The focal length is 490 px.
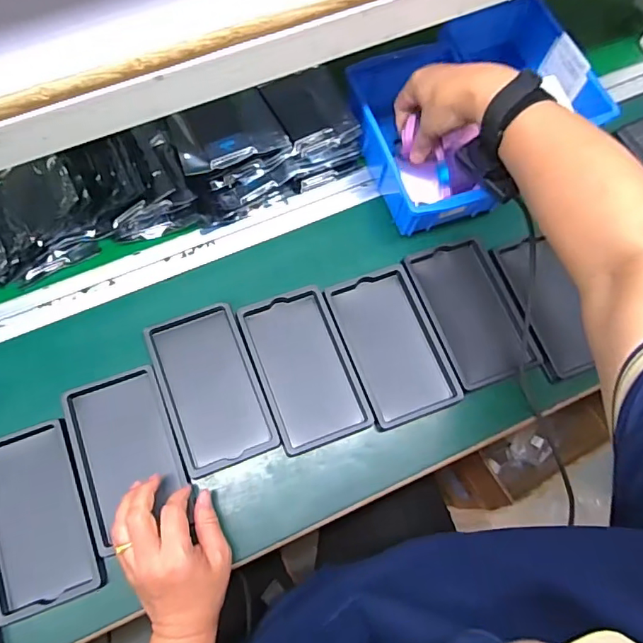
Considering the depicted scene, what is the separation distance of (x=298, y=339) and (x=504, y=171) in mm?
251

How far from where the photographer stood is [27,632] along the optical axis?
0.427 metres

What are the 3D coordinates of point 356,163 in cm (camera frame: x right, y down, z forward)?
(4.1, -18.7, 60.3)

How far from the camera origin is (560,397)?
515 mm

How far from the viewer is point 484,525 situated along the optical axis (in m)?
1.041

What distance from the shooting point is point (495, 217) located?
576mm

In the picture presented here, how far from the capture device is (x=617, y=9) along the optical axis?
29.20 inches

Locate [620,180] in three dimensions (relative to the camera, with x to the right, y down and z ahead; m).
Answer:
(0.210, -0.099, 0.364)

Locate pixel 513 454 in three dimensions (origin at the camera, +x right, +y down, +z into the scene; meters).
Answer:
(0.414, 0.289, 1.072)

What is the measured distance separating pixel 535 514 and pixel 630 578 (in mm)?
823

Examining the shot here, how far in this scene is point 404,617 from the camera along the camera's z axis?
290 millimetres

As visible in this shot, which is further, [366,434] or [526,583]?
[366,434]

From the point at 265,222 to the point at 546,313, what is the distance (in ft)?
1.041

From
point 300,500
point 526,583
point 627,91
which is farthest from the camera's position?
point 627,91

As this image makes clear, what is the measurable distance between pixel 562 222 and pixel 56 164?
48.0cm

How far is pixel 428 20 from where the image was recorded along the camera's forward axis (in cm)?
43.6

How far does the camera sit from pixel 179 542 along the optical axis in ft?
1.269

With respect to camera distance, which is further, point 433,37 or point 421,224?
point 433,37

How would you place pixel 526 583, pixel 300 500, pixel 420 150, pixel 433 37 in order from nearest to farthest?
pixel 526 583 < pixel 300 500 < pixel 420 150 < pixel 433 37

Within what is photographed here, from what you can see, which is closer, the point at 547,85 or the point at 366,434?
the point at 366,434

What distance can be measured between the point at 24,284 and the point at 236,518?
1.092ft

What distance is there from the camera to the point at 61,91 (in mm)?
332

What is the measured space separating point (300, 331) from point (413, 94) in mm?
266
